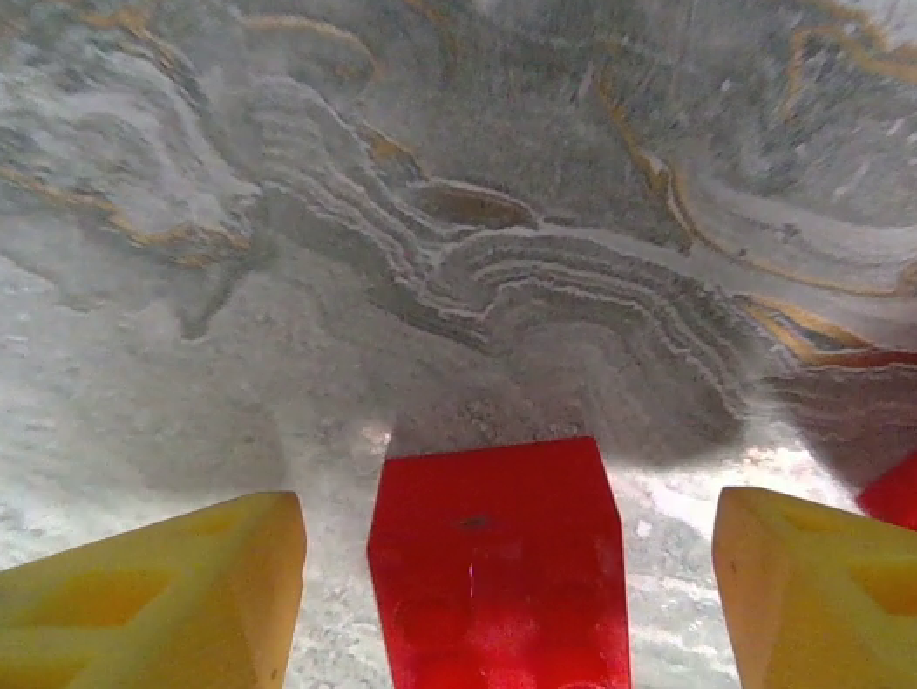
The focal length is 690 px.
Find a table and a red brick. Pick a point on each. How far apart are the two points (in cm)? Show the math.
Table: at (452, 115), depth ≈ 8.7 cm
Red brick: at (497, 611), depth ≈ 8.5 cm
Gap across the image ≈ 6.3 cm
Depth gap = 8.7 - 8.5 = 0.2 cm
Total distance = √(gap across the image² + depth gap²) = √(6.3² + 0.2²) = 6.3 cm
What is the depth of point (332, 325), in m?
0.094
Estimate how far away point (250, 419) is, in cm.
9.8
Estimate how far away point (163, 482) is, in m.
0.100
